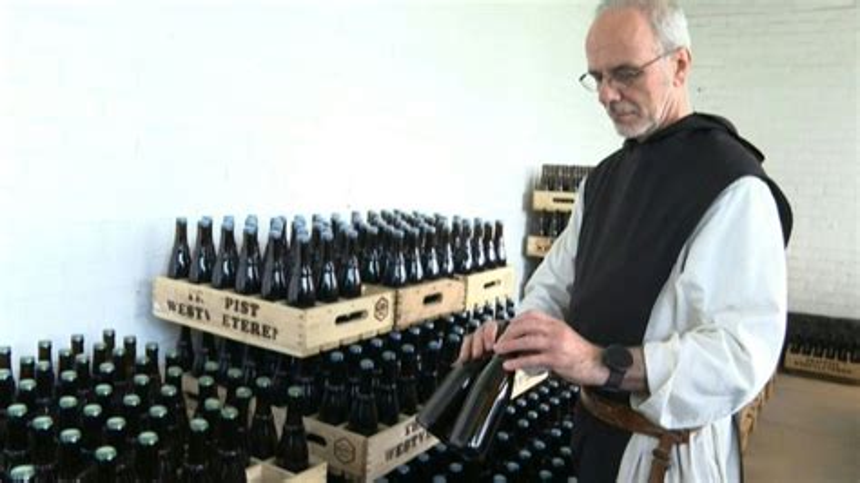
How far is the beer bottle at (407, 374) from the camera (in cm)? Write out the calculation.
Opposite edges: (406, 343), (409, 414)
Actual size: about 24.0 cm
Apparent size = sqrt((409 - 406)^2 + (414 - 343)^2) = 71 px
Focal length: about 690 px
Distance = focal length * actual size / apparent size = 690 * 24.0 / 71 = 233.2 cm
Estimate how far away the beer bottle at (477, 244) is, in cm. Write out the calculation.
Opposite edges: (477, 218), (476, 271)
Actual size: about 22.5 cm
Apparent size = sqrt((477 - 476)^2 + (271 - 218)^2) = 53 px
Distance = focal length * actual size / apparent size = 690 * 22.5 / 53 = 292.9 cm
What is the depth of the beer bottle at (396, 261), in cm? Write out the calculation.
Opposite edges: (394, 229), (394, 287)
Actual size: about 20.8 cm
Apparent size = 287 - 229 = 58 px
Distance = focal length * actual size / apparent size = 690 * 20.8 / 58 = 247.4 cm
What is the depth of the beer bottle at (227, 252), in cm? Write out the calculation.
Opposite edges: (233, 216), (222, 289)
Actual size: about 24.0 cm
Apparent size = sqrt((233 - 222)^2 + (289 - 216)^2) = 74 px
Distance = focal length * actual size / apparent size = 690 * 24.0 / 74 = 223.8 cm
